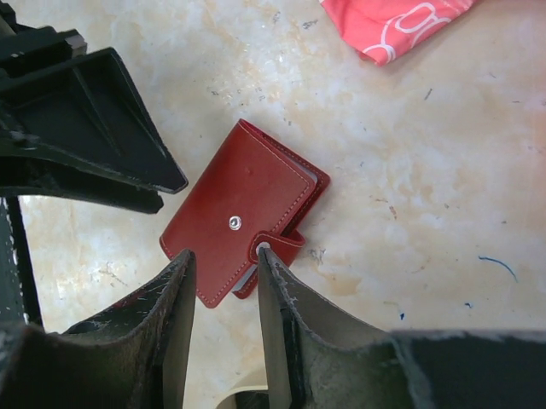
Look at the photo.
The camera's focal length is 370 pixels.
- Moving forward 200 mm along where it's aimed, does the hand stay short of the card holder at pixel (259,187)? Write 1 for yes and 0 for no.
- 0
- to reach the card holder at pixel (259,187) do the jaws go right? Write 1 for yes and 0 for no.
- 1
